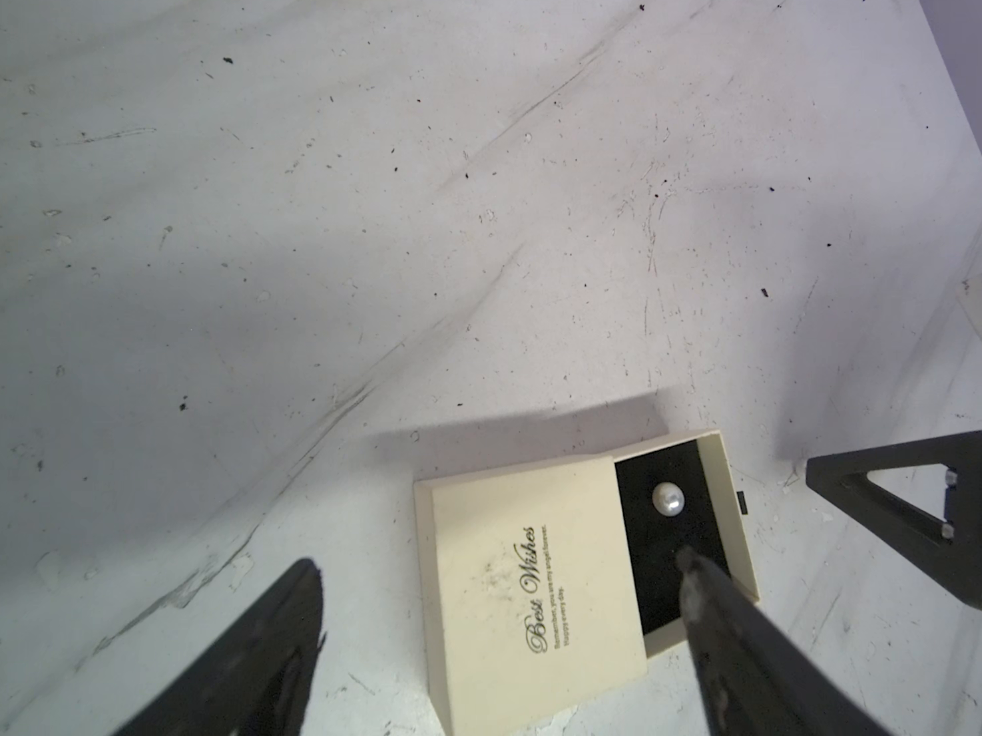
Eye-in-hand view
tool tip to the jewelry box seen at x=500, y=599, distance please
Use inches. A rough figure will do. Leave out the unit.
Answer: 3
